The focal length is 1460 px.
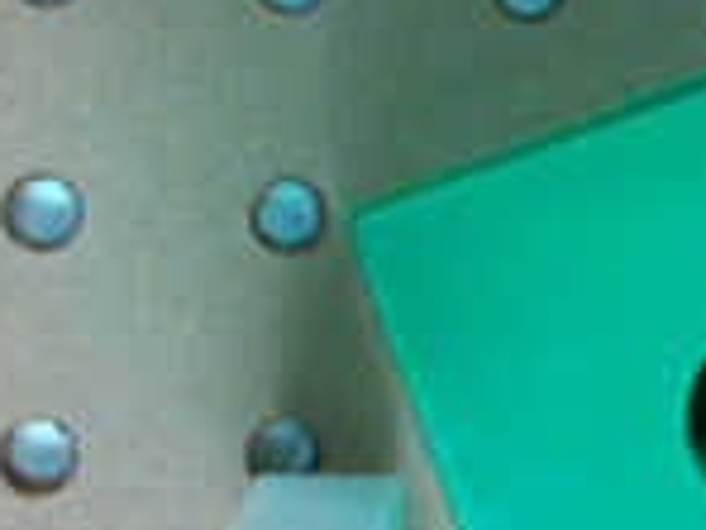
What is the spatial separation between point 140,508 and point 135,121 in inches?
1.61

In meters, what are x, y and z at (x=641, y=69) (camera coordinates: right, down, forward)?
(0.031, -0.021, 0.156)

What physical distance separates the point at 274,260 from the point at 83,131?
0.079 feet

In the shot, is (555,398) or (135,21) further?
(135,21)

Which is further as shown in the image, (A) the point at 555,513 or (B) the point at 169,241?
(B) the point at 169,241

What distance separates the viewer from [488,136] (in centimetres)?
15.7

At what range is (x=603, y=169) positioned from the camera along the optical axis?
4.85 inches

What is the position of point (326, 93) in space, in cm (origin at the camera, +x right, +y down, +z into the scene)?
(-0.3, -1.8, 15.6)

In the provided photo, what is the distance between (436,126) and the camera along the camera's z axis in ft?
0.513

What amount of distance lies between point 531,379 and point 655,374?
0.035 ft

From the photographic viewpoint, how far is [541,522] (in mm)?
127

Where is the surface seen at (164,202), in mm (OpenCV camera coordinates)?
(-20, -7, 157)

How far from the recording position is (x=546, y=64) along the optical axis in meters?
0.156

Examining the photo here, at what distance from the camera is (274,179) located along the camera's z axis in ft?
0.514

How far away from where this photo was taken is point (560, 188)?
0.124 m

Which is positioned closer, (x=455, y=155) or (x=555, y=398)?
(x=555, y=398)

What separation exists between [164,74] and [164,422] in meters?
0.037

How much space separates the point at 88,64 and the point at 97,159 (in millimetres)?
10

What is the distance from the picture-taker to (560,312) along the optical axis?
125 millimetres

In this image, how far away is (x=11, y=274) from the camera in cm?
15.7
